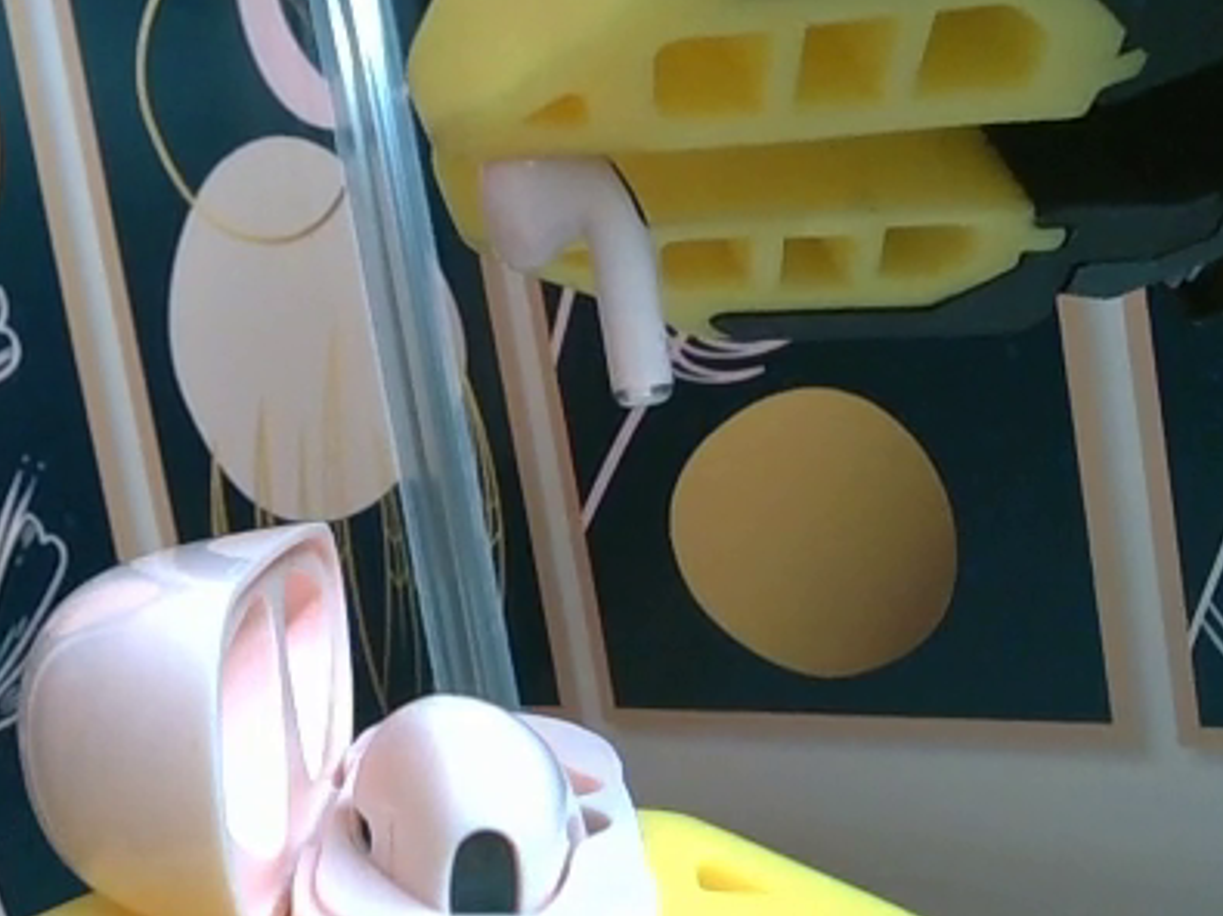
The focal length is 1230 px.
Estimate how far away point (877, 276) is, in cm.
13.9
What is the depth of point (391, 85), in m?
0.836
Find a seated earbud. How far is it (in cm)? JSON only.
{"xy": [462, 803], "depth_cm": 6.7}
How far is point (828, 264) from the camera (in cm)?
14.0
